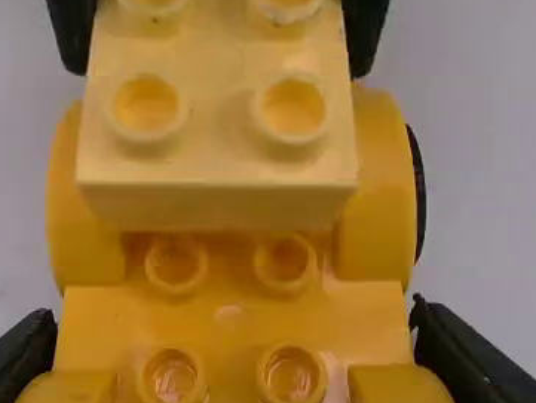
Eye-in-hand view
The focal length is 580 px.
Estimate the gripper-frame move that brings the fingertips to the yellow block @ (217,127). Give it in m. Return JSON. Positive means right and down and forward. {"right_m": -0.003, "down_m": -0.043, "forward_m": -0.010}
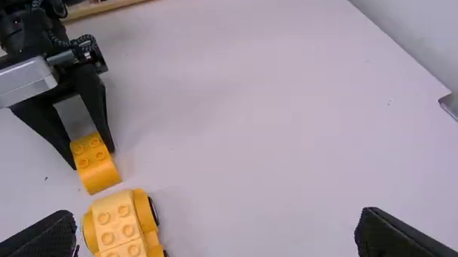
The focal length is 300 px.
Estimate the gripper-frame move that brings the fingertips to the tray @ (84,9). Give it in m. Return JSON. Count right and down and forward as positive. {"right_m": -0.188, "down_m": -0.028, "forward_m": 0.370}
